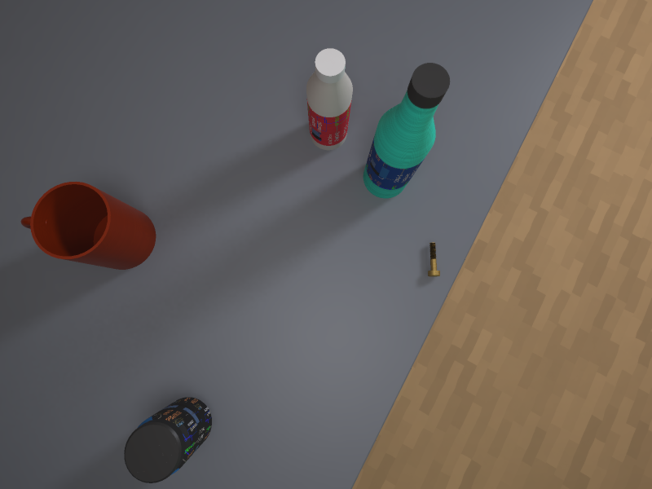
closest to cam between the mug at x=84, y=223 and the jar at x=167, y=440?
jar

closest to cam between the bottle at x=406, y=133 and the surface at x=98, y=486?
bottle at x=406, y=133

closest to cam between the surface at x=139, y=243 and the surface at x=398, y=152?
surface at x=398, y=152

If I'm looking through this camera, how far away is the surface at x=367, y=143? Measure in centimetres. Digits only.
54.3

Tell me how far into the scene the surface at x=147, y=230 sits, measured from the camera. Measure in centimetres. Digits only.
49.5

